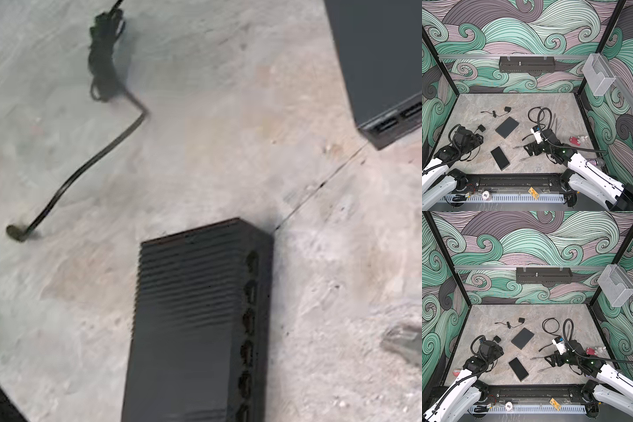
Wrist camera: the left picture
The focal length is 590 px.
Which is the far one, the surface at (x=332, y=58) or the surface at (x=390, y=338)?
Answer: the surface at (x=332, y=58)
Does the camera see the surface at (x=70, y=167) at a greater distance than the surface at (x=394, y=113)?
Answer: yes
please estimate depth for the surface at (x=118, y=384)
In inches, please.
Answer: ~14 inches
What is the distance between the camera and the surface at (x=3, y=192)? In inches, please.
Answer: ~20 inches
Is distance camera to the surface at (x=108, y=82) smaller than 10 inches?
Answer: no
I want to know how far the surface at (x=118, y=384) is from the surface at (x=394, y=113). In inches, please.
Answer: ~8 inches
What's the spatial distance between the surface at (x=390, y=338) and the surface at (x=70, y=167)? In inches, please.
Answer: ~11 inches
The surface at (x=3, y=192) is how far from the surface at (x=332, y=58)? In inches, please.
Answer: ~11 inches
